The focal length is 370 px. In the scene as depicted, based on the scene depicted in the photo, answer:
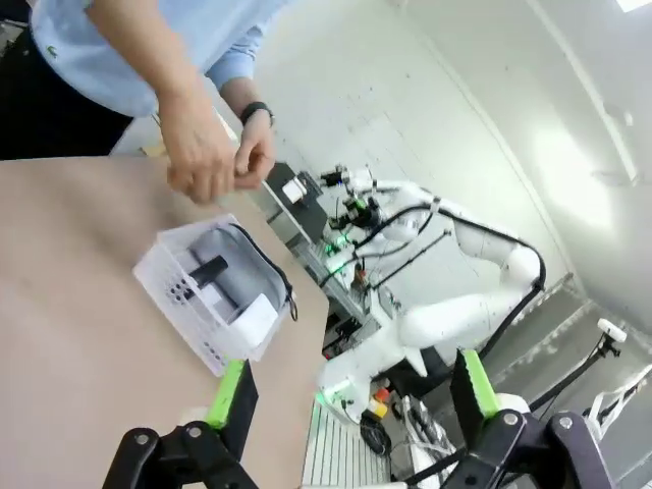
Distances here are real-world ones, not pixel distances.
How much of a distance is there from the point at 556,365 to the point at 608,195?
4.832 ft

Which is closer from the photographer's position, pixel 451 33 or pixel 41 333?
pixel 41 333

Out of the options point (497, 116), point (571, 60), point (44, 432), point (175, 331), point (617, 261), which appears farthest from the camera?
point (497, 116)

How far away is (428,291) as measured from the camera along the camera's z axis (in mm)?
3472

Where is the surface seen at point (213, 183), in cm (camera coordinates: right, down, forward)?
(-13.8, -8.1, 43.4)

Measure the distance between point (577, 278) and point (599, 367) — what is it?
119.7 cm

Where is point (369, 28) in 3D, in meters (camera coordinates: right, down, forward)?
(0.388, -1.986, 2.883)

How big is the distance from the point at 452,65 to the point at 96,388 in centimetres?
350.1

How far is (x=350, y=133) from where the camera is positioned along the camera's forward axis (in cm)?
311.0

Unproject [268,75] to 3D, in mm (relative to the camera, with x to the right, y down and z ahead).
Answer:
(-511, -1544, 3007)

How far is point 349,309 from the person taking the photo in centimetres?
199.7

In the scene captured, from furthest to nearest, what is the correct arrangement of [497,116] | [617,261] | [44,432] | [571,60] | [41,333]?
[497,116]
[617,261]
[571,60]
[41,333]
[44,432]

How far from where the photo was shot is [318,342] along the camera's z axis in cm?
88.6

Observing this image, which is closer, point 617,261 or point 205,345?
point 205,345

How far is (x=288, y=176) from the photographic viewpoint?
2.22 m

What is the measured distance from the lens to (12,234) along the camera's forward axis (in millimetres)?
298

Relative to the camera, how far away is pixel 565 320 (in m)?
2.95

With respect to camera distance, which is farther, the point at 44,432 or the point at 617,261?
the point at 617,261

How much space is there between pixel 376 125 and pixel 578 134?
168.9cm

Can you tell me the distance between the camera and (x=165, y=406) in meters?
0.37

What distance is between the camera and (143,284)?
0.47m

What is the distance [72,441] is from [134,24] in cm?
43.6

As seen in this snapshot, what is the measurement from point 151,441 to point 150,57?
0.41m
